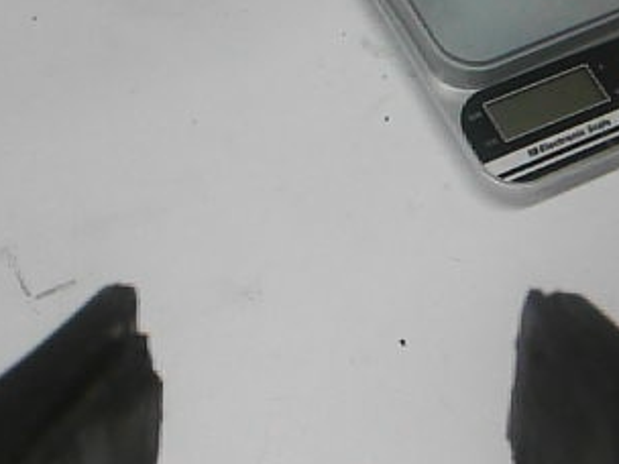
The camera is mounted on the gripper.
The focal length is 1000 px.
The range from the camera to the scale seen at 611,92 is 0.43 m.
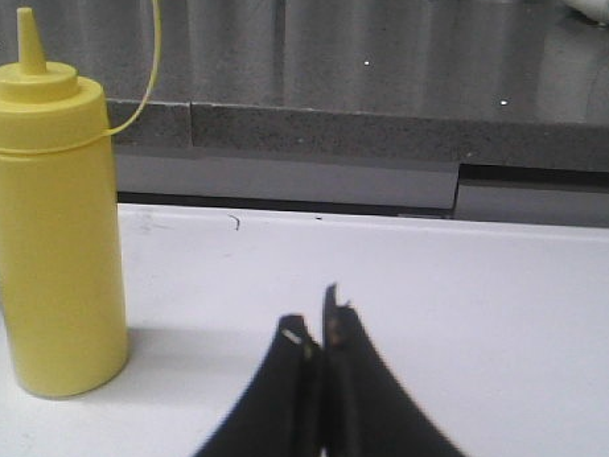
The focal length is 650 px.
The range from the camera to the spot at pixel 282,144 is 0.53 m.
